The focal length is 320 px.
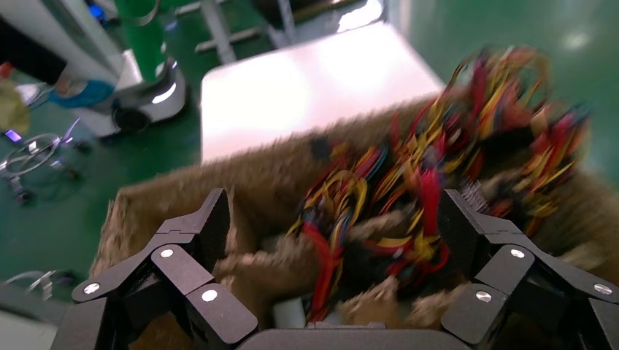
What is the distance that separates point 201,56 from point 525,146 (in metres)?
2.399

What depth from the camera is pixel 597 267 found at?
0.225 metres

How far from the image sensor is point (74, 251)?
139.4 cm

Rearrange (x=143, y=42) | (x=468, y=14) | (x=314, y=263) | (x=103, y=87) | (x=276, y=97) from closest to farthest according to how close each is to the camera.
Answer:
(x=314, y=263), (x=276, y=97), (x=143, y=42), (x=103, y=87), (x=468, y=14)

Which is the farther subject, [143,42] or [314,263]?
[143,42]

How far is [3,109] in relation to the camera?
1.421m

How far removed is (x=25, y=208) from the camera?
1.608 meters

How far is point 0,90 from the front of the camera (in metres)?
1.436

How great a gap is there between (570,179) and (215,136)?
2.269 feet

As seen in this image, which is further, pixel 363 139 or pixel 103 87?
pixel 103 87

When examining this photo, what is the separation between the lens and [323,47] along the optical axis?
37.50 inches

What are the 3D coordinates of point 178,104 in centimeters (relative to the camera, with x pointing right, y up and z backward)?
(-75.1, 41.7, -178.9)

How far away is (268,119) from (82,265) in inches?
45.46

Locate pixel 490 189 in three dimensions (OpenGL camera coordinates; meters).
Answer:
(0.152, -0.010, -0.269)

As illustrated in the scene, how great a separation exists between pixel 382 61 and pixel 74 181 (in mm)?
1692

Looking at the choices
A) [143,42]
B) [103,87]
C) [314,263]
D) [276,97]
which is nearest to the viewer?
[314,263]

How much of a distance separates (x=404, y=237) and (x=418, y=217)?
0.074 ft

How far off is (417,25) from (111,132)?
199.4cm

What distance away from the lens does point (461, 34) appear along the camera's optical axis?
193.2 centimetres

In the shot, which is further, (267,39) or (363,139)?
(267,39)

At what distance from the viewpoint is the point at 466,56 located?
1789 mm

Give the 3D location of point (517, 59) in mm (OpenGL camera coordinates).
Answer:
(195, 113, -299)

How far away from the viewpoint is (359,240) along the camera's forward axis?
0.865 ft
